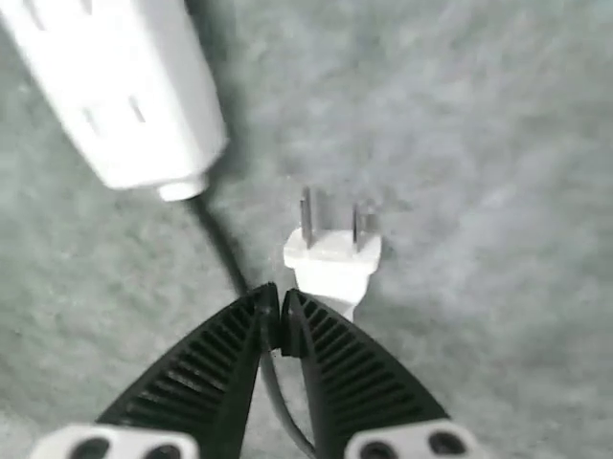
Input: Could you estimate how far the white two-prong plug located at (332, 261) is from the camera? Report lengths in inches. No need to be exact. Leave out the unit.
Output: 4
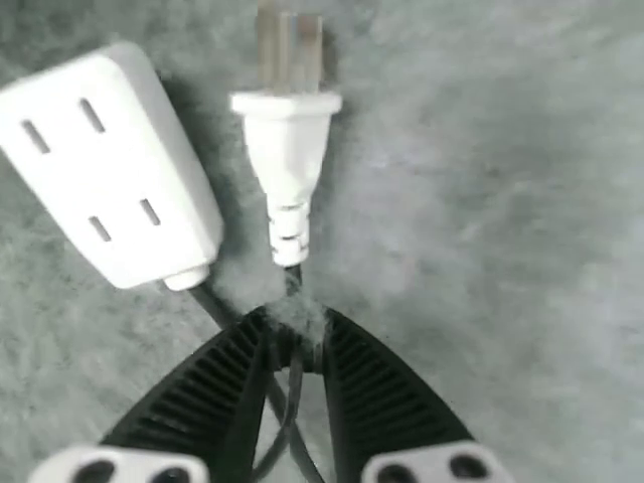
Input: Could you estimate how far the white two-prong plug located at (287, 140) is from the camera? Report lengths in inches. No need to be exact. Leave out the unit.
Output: 4
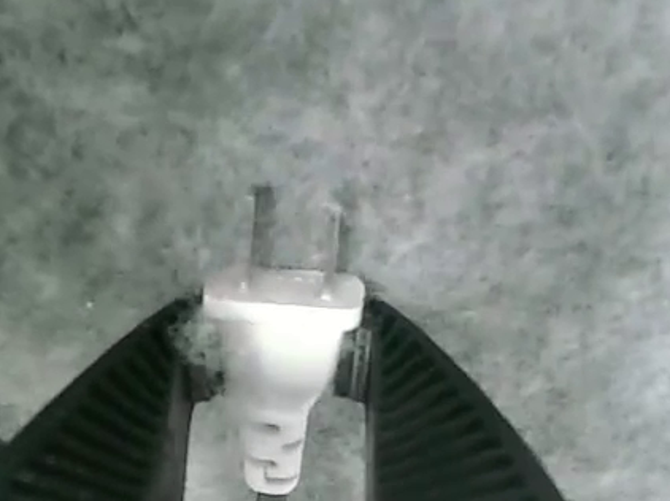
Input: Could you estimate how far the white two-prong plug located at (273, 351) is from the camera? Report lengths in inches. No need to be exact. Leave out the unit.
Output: 5
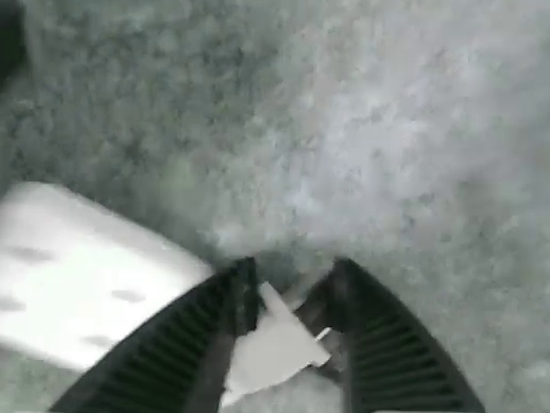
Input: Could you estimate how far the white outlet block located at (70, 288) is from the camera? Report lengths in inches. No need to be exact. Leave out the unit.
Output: 5
